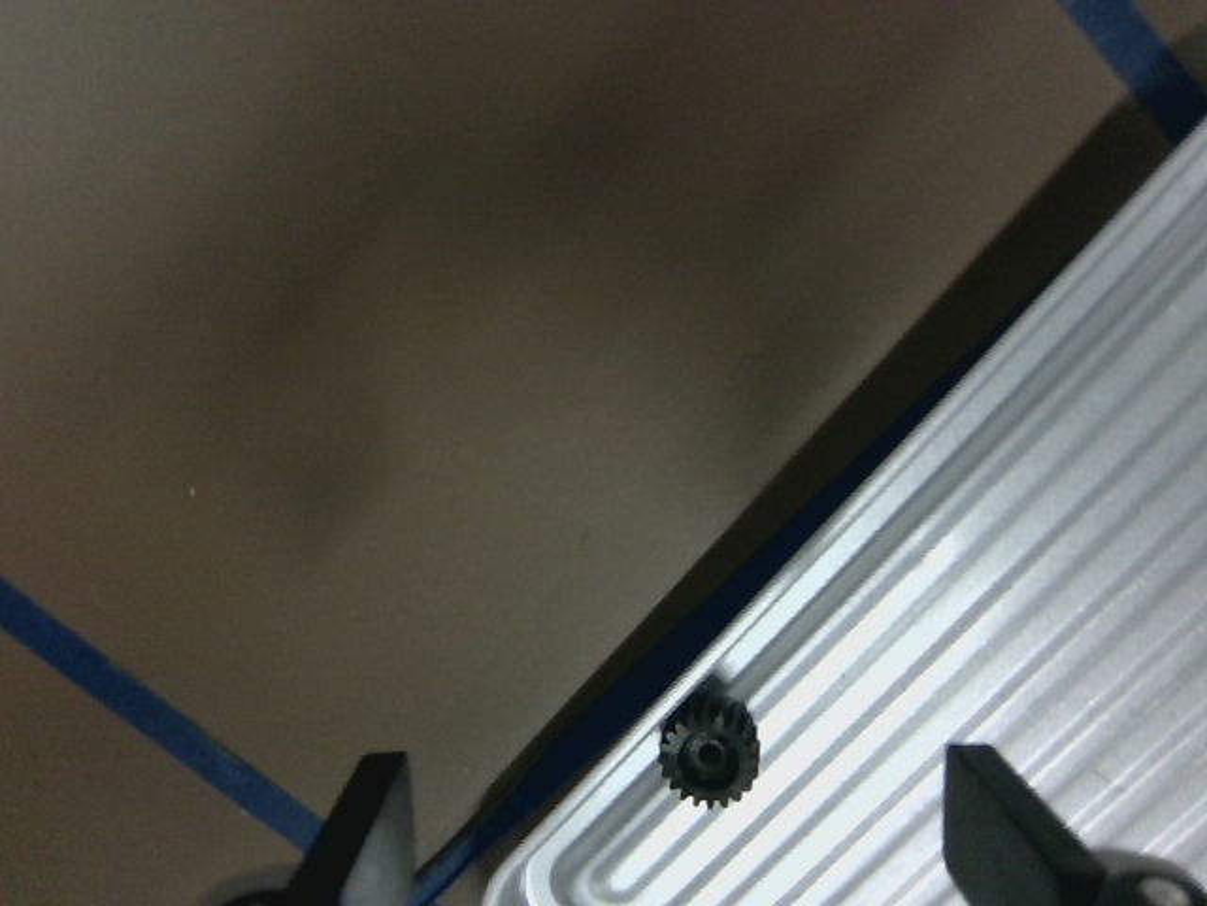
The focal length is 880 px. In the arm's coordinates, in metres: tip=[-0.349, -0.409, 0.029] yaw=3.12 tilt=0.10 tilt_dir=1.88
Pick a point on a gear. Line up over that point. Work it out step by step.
Gear: pixel (710, 740)
Where the gripper would land: (654, 673)
Error right in the picture ~ 0.011 m
Error up in the picture ~ -0.010 m
Picture right, in the arm's axes = (cos(yaw), sin(yaw)) = (cos(3.12), sin(3.12)) = (-1.000, 0.022)
Picture up, in the arm's axes = (-sin(yaw), cos(yaw)) = (-0.022, -1.000)
Move = error right * picture right + error up * picture up = 0.011 * (-1.000, 0.022) + (-0.010) * (-0.022, -1.000) = (-0.011, 0.010) m
Target = tip + move = (-0.349, -0.409) + (-0.011, 0.010) = (-0.360, -0.399) m
Length of the move = sqrt((-0.011)**2 + 0.010**2) = 0.015 m
Lined up already (within 0.02 m)? 0.015 < 0.02, so yes
